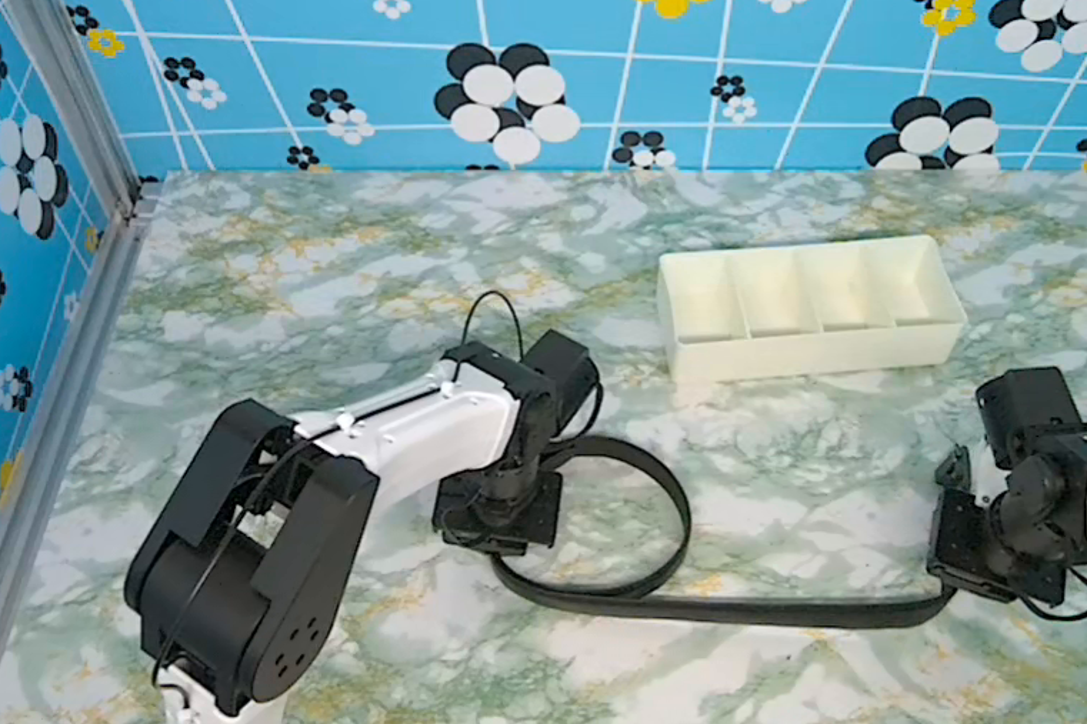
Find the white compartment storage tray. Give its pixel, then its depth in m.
(827, 306), 1.119 m
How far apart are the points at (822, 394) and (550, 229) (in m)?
0.35
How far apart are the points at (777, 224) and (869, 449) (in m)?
0.30
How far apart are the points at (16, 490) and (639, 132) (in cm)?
75.8
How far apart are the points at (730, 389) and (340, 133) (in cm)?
53.2
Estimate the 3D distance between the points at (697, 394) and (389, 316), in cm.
33.5
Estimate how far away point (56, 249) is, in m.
1.16
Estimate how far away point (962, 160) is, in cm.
124.0
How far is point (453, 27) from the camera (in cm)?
111.4
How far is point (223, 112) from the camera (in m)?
1.19
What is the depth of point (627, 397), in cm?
105.4
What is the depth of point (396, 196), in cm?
123.2
